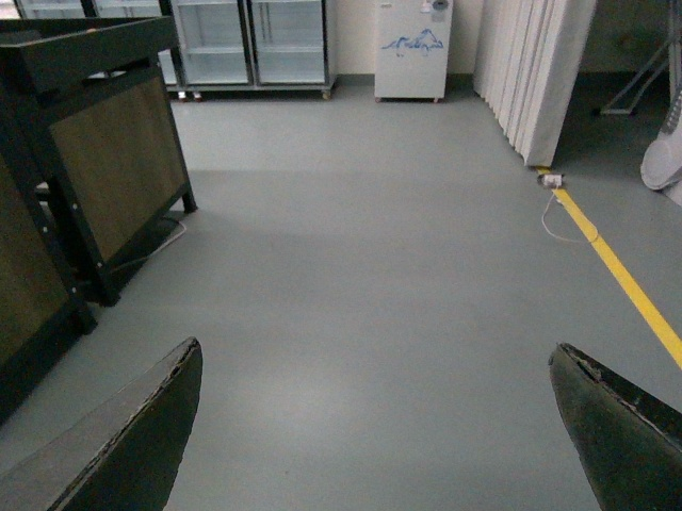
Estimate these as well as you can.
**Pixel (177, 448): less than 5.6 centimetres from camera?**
No.

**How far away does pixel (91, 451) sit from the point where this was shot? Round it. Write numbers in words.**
Six centimetres.

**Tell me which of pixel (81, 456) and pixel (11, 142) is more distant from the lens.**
Pixel (11, 142).

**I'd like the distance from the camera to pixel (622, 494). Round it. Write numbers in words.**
Eight centimetres.

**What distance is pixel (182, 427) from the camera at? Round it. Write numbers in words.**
Nine centimetres.

